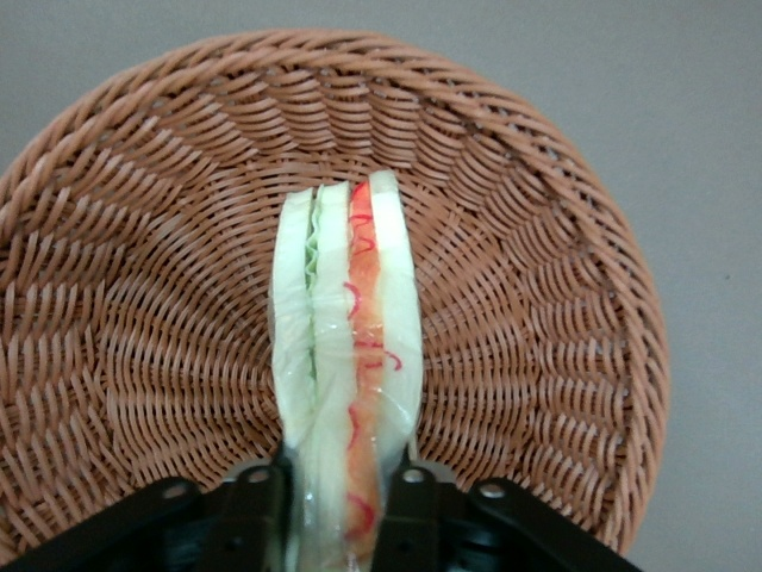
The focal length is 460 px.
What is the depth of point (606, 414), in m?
0.197
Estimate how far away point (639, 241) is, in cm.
23.9
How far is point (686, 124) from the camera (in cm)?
23.4
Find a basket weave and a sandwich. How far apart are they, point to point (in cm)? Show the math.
Basket weave: pixel (144, 299), depth ~ 22.2 cm
Sandwich: pixel (347, 335), depth ~ 14.6 cm
Offset in the image plane ~ 10.5 cm
Depth offset = 22.2 - 14.6 = 7.6 cm
Total distance = sqrt(offset in the image plane**2 + depth offset**2) = sqrt(10.5**2 + 7.6**2) = 13.0 cm
